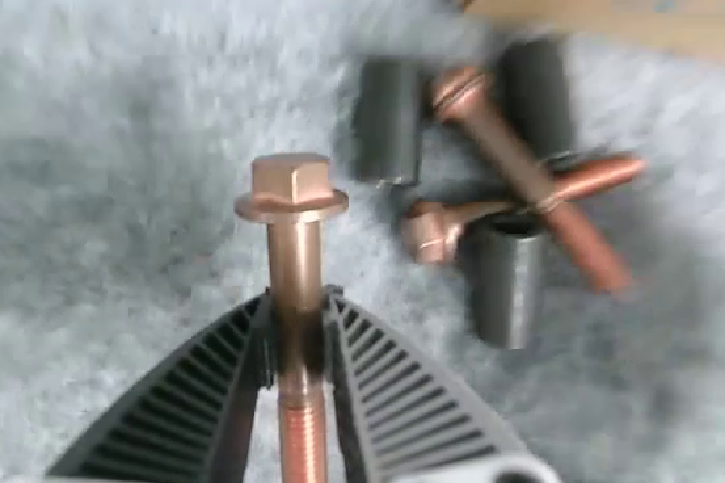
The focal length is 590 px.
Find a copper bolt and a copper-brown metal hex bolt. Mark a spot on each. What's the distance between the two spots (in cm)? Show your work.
Copper bolt: at (462, 104), depth ≈ 16.1 cm
Copper-brown metal hex bolt: at (431, 226), depth ≈ 15.9 cm
Gap across the image ≈ 3.4 cm
Depth gap = 16.1 − 15.9 = 0.2 cm
Total distance = √(gap across the image² + depth gap²) = √(3.4² + 0.2²) = 3.4 cm
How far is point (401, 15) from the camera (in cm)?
17.4
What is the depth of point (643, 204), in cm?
17.6
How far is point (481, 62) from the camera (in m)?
0.175
